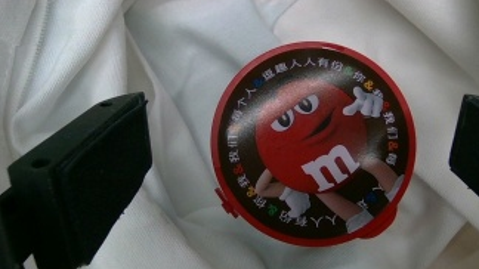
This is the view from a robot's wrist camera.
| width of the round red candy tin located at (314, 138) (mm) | 63 |
